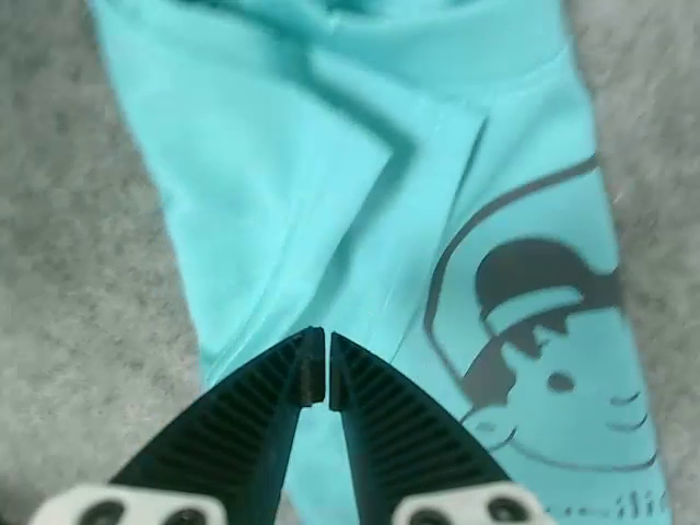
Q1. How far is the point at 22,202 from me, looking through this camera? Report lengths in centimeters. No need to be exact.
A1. 17 centimeters.

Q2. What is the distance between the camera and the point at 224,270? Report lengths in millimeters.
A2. 178 millimeters.

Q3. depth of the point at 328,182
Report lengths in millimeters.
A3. 161 millimeters.

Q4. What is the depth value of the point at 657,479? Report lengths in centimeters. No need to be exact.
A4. 22 centimeters.

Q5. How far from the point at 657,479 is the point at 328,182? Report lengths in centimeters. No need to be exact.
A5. 19 centimeters.

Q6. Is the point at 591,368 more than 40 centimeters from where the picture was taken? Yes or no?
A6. No.

